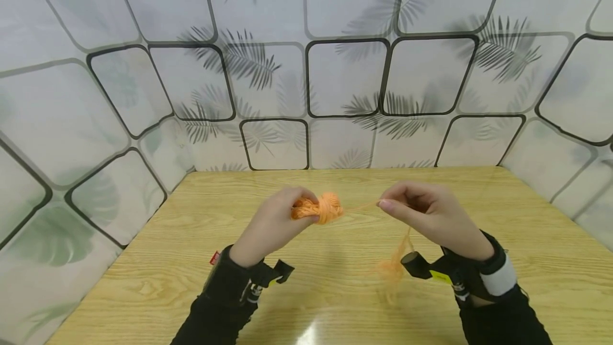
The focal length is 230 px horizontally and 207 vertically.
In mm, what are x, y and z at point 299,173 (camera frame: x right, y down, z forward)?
(-19, 5, 733)

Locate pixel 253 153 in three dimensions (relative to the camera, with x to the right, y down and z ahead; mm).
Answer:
(-160, -64, 708)

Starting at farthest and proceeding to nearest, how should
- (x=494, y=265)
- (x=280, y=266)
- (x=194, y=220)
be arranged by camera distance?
(x=194, y=220)
(x=280, y=266)
(x=494, y=265)

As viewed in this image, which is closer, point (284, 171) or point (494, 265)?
point (494, 265)

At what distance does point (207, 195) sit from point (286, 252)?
0.305 metres

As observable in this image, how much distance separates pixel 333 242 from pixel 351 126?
354 mm

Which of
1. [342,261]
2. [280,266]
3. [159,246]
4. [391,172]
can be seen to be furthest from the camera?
[391,172]

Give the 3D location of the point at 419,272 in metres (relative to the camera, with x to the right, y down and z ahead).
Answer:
(0.140, 0.137, 0.281)

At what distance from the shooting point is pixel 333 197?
370 millimetres

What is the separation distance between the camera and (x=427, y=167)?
0.722 metres

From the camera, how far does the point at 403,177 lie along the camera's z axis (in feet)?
2.255

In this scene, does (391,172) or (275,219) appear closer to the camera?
(275,219)

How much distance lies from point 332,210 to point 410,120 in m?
0.430

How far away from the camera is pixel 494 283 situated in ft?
0.760

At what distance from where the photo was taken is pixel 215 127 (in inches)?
25.19

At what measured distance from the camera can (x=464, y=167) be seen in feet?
2.303

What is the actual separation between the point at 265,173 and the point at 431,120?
51.3 centimetres

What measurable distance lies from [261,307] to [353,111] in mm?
533

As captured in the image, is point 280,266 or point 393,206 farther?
point 280,266

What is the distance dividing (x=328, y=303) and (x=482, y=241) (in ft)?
0.892

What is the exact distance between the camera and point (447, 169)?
69.4 cm

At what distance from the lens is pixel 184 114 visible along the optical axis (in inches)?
24.30

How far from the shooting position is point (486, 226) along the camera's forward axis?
20.12 inches
